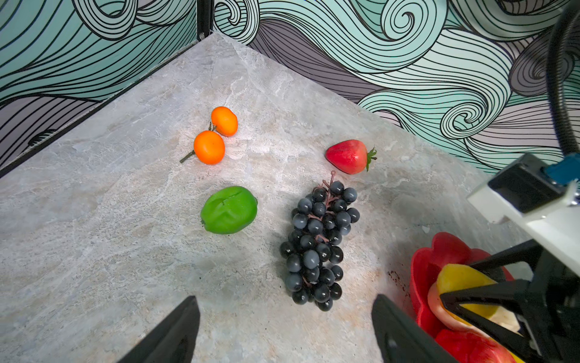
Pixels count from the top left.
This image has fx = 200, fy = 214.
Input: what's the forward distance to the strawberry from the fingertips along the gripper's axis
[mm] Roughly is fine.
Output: around 276 mm
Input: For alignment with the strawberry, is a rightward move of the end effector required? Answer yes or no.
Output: yes
